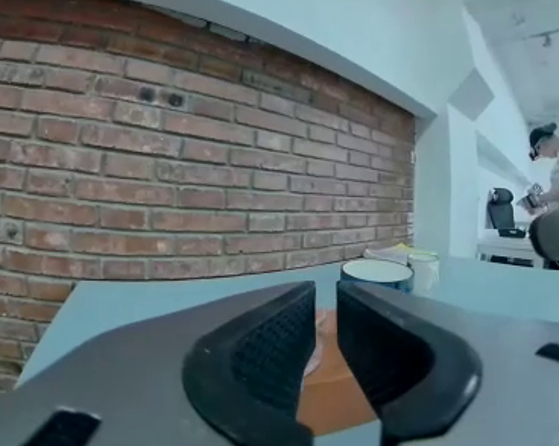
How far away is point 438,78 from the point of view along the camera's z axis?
78.4 centimetres

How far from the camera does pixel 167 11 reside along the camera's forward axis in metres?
0.428

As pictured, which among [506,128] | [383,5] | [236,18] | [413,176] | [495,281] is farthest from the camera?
[506,128]

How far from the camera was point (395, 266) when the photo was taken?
0.235 metres

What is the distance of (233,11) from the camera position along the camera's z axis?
16.12 inches

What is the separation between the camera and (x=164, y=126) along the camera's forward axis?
503 mm

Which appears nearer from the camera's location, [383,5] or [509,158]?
[383,5]

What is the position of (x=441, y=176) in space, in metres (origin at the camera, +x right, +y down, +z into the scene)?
(0.725, -0.186, 0.863)

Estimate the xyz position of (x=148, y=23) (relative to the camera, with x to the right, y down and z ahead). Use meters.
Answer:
(-0.363, -0.478, 0.422)

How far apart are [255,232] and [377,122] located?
2.172 ft

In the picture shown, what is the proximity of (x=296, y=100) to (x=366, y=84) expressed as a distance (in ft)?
0.949

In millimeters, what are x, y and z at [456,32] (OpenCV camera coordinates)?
(829, -890, 650)

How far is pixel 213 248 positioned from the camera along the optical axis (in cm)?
60.0

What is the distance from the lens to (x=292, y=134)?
2.159 ft

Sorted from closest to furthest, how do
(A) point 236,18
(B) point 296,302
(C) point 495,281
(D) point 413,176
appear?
(B) point 296,302 < (A) point 236,18 < (C) point 495,281 < (D) point 413,176

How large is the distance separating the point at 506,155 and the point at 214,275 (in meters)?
2.705

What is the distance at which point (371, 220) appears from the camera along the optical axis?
2.822ft

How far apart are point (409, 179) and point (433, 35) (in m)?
0.794

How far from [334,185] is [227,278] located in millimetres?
445

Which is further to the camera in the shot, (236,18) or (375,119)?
(375,119)

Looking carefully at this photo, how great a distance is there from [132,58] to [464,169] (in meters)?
1.357

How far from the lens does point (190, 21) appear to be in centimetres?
46.3

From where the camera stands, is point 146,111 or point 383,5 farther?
point 383,5
